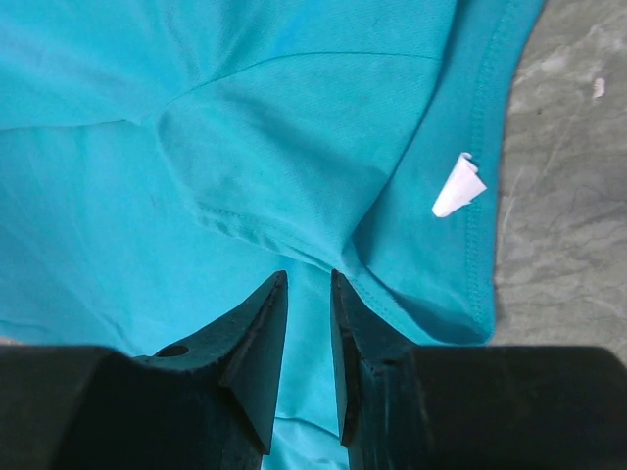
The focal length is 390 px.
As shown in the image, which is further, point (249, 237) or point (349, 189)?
point (249, 237)

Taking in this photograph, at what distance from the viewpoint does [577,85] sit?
0.154m

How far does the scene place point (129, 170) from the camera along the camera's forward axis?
27.3cm

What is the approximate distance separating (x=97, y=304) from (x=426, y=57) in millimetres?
344

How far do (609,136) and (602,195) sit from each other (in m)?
0.025

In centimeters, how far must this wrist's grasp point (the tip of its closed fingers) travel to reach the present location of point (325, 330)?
11.3

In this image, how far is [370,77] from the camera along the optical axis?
0.182m

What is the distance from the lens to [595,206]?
0.167 m

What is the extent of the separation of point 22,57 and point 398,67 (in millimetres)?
270

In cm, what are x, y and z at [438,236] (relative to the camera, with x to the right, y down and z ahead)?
(6.1, 0.2, 20.1)

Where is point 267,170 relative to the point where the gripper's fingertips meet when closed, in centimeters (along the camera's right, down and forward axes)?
(-2.4, -5.3, 6.4)

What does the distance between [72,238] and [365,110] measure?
0.283 m

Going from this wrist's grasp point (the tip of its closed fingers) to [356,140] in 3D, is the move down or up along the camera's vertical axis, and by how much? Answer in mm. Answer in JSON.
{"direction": "up", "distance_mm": 66}

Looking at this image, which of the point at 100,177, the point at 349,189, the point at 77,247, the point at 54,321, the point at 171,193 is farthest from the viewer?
the point at 54,321

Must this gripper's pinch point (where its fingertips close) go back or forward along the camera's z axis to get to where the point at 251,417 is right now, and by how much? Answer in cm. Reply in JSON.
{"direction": "back", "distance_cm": 5.7}

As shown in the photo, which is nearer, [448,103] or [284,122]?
[448,103]

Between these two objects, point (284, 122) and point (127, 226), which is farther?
point (127, 226)

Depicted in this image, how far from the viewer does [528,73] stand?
159 millimetres

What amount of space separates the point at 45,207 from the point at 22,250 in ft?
0.260

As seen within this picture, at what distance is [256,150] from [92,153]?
14.9cm

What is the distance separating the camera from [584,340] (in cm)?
19.1

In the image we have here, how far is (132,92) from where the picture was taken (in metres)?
0.237

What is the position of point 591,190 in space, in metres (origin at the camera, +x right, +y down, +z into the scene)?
(0.117, -0.018, 0.166)

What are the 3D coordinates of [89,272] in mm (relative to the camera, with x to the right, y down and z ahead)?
(-205, 35, 339)

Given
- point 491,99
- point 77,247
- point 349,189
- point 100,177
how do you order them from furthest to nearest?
point 77,247 → point 100,177 → point 349,189 → point 491,99

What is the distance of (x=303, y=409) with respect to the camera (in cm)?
28.9

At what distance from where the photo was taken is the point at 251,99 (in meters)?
0.208
